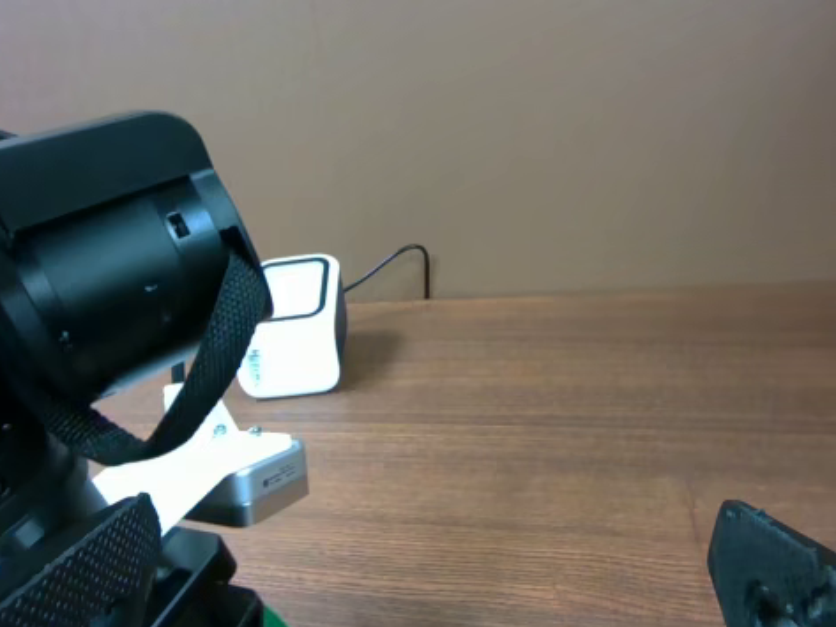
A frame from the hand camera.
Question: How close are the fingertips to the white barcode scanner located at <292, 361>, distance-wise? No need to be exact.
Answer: I estimate 16 in.

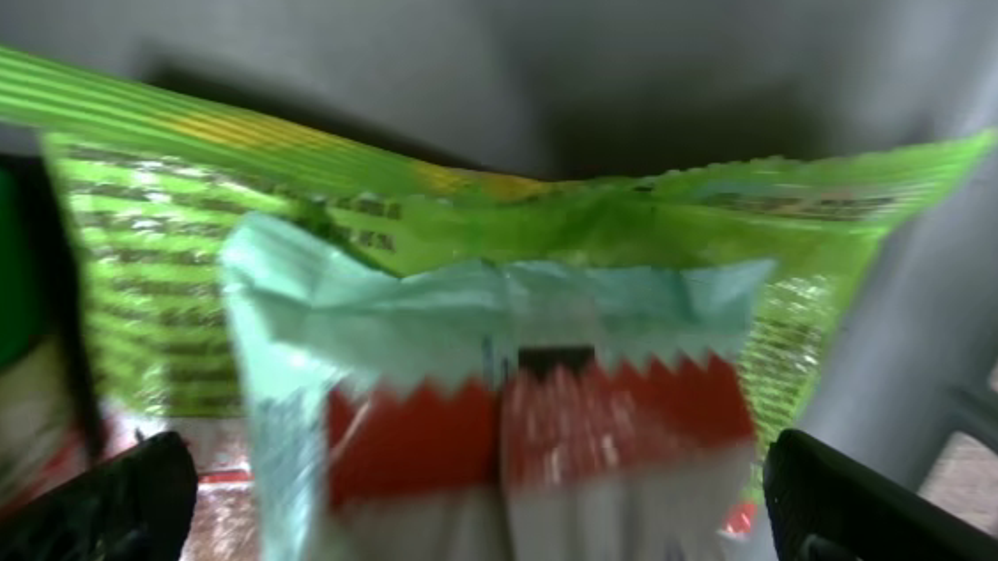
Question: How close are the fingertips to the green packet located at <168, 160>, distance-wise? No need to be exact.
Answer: I estimate 3 in.

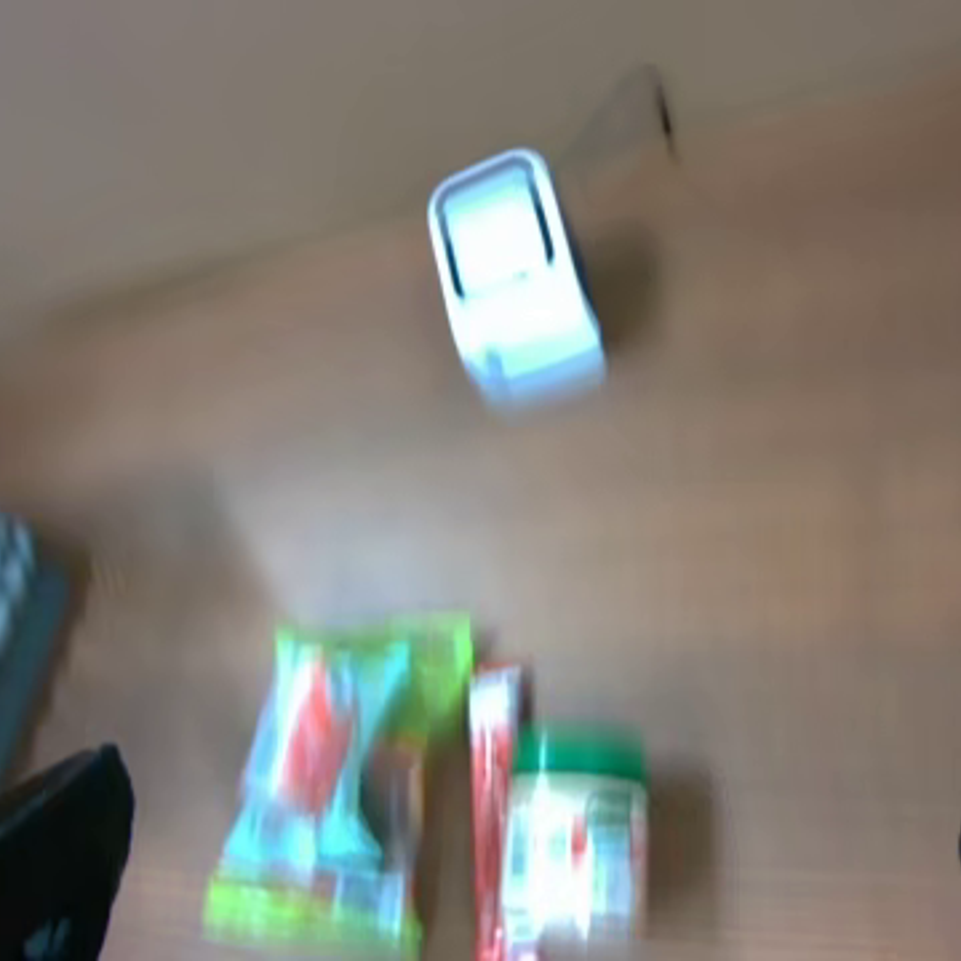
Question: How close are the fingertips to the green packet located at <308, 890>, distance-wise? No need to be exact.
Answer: I estimate 17 in.

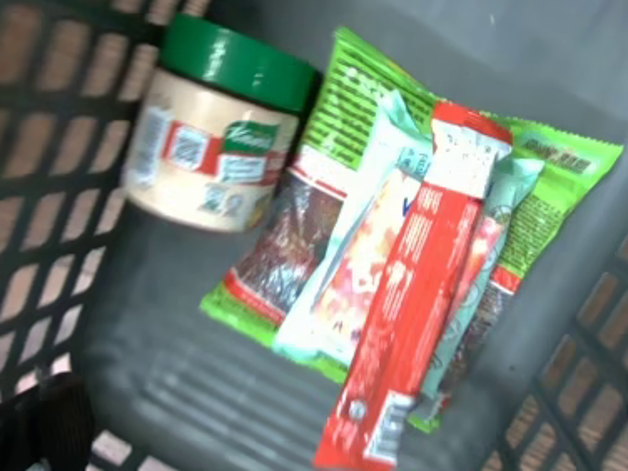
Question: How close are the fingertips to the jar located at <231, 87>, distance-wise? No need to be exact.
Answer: I estimate 6 in.

